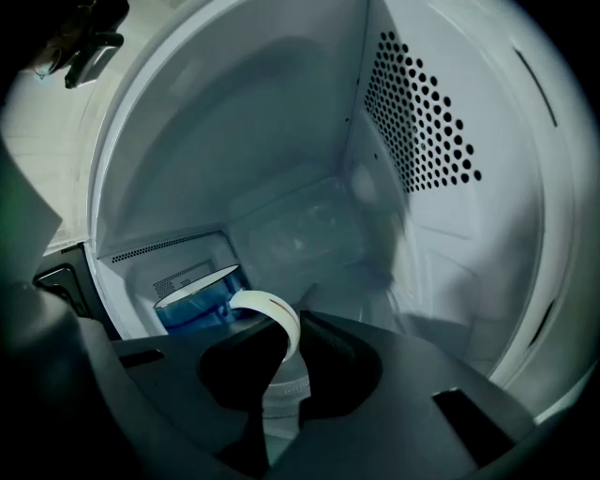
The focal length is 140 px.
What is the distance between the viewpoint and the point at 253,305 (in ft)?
0.294

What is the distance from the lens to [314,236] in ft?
0.869

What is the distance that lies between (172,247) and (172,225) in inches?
1.87

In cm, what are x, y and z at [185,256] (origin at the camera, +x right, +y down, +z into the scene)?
(-20.8, 3.0, 22.2)

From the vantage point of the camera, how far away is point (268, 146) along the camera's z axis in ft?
0.424

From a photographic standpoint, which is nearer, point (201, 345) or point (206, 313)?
point (201, 345)

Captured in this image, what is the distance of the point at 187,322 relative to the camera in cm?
7.2

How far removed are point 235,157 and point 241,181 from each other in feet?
0.150

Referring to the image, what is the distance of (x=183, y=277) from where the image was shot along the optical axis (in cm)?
21.0

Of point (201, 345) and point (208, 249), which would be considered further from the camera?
point (208, 249)

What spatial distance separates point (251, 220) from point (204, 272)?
0.477 ft

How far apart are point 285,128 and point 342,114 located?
0.060 m

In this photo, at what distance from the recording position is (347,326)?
0.072m

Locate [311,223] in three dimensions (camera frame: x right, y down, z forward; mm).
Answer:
(27, -32, 263)

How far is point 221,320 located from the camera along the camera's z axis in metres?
0.085

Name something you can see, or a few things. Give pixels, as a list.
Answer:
- glass turntable [309,226]
- vent-hole panel [422,123]

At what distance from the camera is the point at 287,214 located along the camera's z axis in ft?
0.884

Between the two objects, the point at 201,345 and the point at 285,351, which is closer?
the point at 201,345
